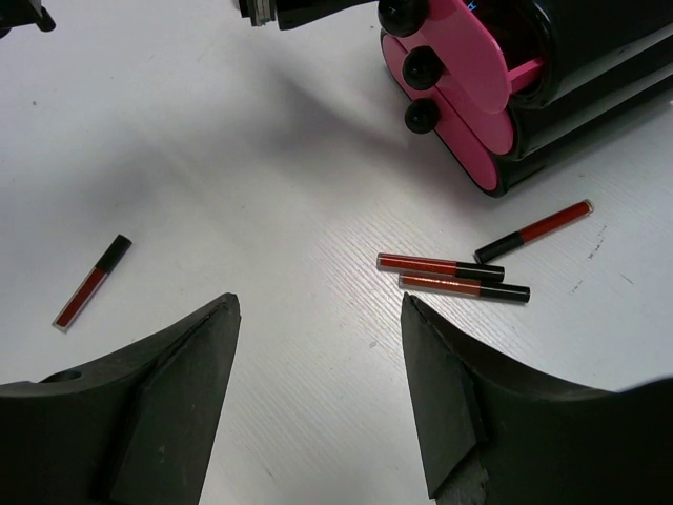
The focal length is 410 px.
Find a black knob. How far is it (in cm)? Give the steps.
Position in the image: (422, 118)
Edges: (405, 116), (440, 116)
Span in pixels = 440 − 405 = 35 px
True span ≈ 3.0 cm
Depth = focal length × true span ÷ span in pixels = 410 × 3.0 ÷ 35 = 35.1 cm
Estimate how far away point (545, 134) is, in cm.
26.8
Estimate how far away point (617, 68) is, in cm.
26.3
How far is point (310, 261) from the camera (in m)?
0.37
